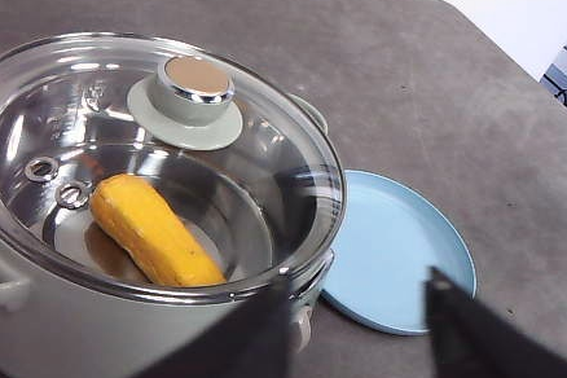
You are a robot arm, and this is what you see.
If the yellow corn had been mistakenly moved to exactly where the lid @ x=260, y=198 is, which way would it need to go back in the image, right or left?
left
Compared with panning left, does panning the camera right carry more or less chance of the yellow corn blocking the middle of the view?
less
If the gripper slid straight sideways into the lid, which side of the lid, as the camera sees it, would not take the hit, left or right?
left
